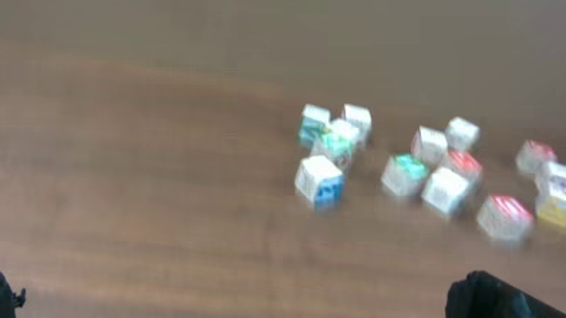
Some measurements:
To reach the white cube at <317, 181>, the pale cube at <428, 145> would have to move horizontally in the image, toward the left.
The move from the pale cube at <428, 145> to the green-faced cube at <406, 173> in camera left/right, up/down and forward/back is 50 millimeters left, 27 millimeters down and 66 millimeters back.
